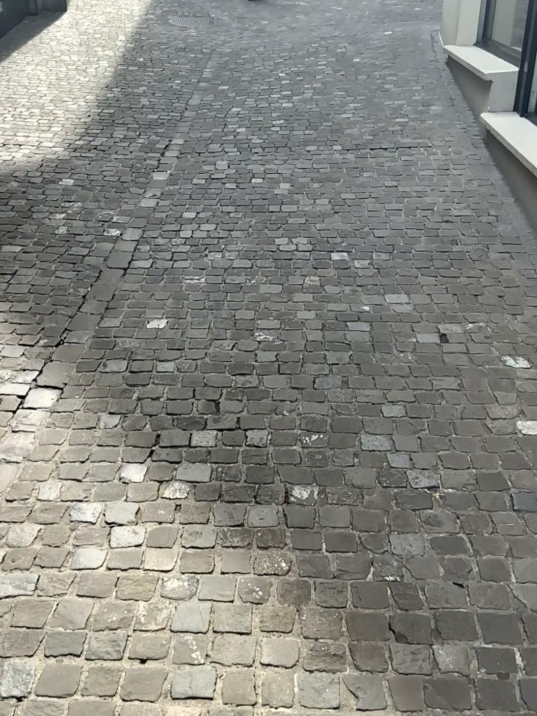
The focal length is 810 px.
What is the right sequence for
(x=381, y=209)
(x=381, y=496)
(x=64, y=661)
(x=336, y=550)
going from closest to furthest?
(x=64, y=661)
(x=336, y=550)
(x=381, y=496)
(x=381, y=209)

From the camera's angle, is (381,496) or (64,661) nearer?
(64,661)

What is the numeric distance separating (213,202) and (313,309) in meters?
1.50

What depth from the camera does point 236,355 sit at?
3.30 metres

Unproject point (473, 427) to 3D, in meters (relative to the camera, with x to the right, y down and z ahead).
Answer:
(0.70, 0.24, 2.82)

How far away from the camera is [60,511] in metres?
2.40

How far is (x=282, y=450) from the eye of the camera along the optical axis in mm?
2712

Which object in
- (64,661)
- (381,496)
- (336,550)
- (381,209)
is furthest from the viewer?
(381,209)

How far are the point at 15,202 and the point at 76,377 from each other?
217 centimetres

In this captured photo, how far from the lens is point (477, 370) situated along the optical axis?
10.4 ft

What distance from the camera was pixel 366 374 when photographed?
10.4ft

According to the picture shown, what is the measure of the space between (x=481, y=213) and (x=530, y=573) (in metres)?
2.92

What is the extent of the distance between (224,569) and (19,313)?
1915mm

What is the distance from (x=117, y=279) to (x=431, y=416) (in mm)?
1801

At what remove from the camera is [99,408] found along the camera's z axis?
2.93 m

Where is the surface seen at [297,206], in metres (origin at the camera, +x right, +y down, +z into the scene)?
(0.17, -0.90, 4.81)

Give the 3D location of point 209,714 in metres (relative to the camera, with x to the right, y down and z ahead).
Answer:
(-0.13, 0.76, 1.78)

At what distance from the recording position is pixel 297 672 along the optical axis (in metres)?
1.88

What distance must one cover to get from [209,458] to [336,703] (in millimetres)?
1020

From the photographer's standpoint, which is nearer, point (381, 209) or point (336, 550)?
point (336, 550)

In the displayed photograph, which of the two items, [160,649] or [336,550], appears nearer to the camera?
[160,649]

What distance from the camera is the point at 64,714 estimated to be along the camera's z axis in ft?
5.82

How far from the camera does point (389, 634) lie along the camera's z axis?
1.98m
